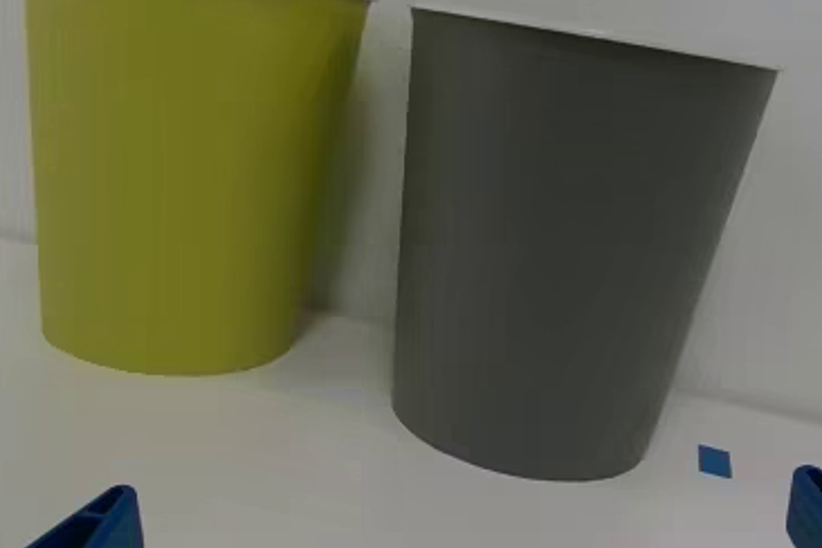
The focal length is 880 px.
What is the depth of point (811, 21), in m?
0.552
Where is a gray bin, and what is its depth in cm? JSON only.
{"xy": [558, 236], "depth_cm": 42.2}
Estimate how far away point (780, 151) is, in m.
0.578
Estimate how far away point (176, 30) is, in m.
0.437
